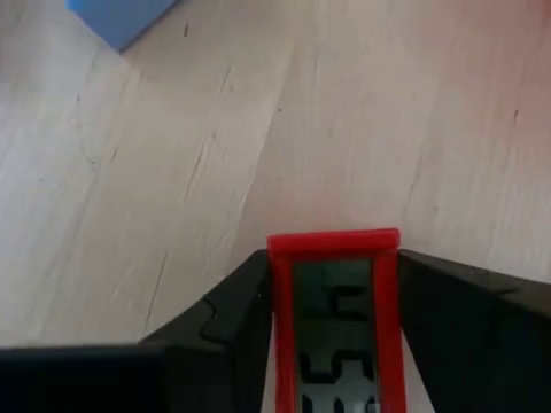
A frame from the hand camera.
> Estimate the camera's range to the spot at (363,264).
Roughly 10 centimetres.
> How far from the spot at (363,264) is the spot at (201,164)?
Around 6 centimetres.
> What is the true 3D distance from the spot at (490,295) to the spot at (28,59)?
approx 14 centimetres
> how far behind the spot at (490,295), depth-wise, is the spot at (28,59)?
About 6 centimetres.
